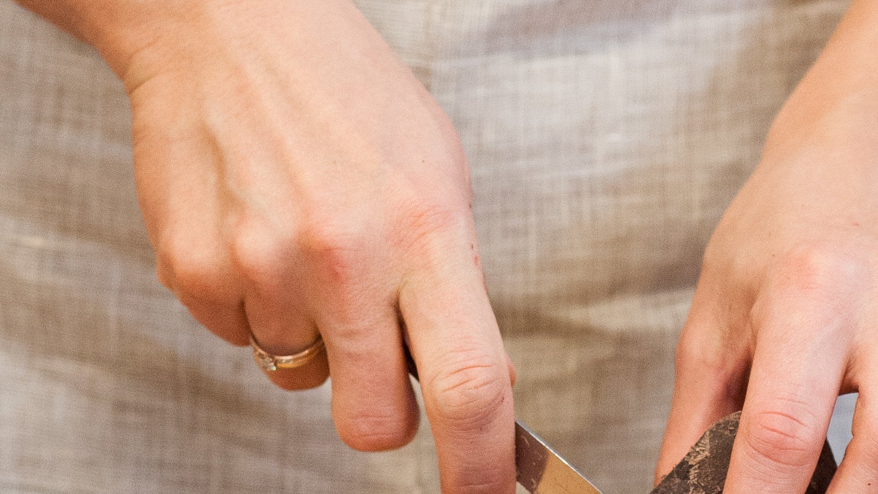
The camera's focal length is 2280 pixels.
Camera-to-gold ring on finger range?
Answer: I'd estimate 25.3 inches.
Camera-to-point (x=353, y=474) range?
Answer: I'd estimate 31.4 inches.
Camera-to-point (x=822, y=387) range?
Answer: I'd estimate 24.1 inches.
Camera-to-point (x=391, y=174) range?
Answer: I'd estimate 24.0 inches.
